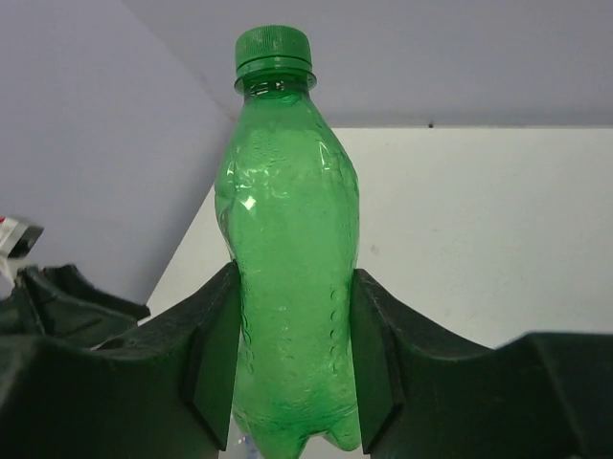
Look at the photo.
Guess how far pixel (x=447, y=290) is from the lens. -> 53.3 cm.
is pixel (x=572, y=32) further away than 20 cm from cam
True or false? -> True.
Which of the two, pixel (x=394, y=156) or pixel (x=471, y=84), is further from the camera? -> Pixel (x=394, y=156).
